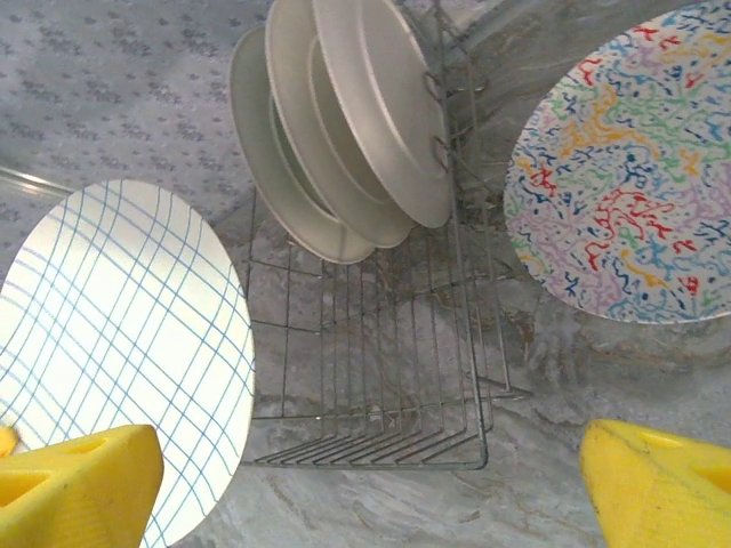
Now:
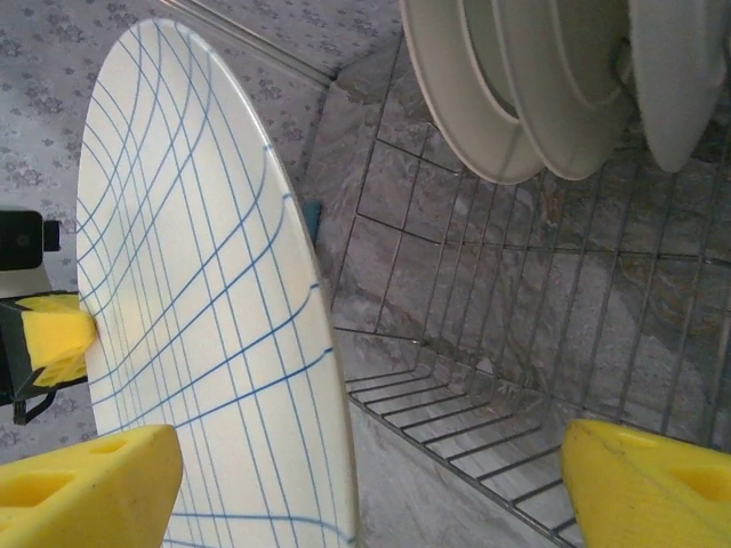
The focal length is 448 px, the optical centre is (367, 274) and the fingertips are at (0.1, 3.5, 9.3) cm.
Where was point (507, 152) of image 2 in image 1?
[340, 241]
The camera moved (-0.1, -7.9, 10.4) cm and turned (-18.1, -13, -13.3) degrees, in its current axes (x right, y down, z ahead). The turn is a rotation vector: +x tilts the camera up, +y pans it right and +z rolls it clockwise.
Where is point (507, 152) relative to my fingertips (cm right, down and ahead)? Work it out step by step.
Match in image 1: (340, 241)
Lens distortion: small
Corrected for the turn = (340, 241) rotated by (18.1, 13, 13.3) degrees = (471, 96)
Parallax in y = 96 - 152 = -56 px
Pixels from centre = 96 - 274 = -178 px
Depth = (focal length * move down - pixels from centre * move ahead) / parallax = (448 * (-7.9) - (-178) * 10.4) / (-56) = (-3539.2 - (-1851.2)) / (-56) = -1688 / (-56) = 30.1 cm
Right of the camera = (x - centre x) * depth / focal length = (507 - 367) * 30.1 / 448 = 9.4 cm
Down from the camera = (y - centre y) * depth / focal length = (152 - 274) * 30.1 / 448 = -8.2 cm
Offset = (right, down, depth) - fingertips = (9.4, -8.2, 30.1) - (0.1, 3.5, 9.3) = (9.3, -11.7, 20.8) cm
If I closed now, would that point be between the fingertips? no
